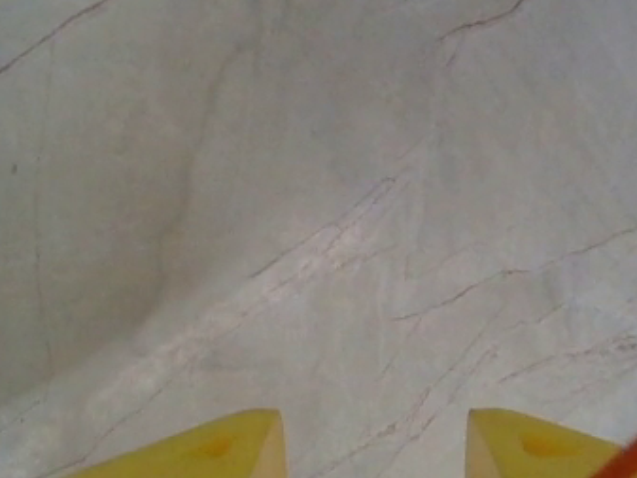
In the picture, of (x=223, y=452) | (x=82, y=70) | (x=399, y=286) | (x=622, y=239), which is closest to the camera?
(x=223, y=452)

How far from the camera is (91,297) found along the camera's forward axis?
111 mm

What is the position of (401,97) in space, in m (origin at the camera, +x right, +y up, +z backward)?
(0.015, 0.025, -0.128)

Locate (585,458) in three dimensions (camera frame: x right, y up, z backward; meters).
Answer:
(0.027, -0.022, -0.076)

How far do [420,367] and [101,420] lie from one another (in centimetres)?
6.0

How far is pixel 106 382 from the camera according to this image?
115mm

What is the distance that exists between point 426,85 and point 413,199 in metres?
0.021

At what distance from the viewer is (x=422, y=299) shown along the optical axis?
142mm

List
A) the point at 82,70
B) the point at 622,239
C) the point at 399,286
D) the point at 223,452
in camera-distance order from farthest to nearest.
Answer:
the point at 622,239 > the point at 399,286 > the point at 82,70 > the point at 223,452

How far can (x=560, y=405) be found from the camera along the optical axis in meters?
0.170

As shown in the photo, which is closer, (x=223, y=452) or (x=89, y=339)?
(x=223, y=452)

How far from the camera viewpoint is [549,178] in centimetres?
15.1

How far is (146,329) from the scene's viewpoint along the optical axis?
0.116 metres

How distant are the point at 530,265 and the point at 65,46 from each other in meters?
0.101

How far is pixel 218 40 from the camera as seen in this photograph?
11.0cm

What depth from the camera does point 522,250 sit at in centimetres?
15.2

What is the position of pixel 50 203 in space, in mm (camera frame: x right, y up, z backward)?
(-37, 5, -104)

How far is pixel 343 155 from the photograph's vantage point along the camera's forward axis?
12.5 centimetres

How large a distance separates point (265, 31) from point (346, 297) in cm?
4.9

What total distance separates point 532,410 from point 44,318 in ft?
0.350

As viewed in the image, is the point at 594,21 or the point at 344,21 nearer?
the point at 344,21

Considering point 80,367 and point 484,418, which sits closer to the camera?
point 484,418
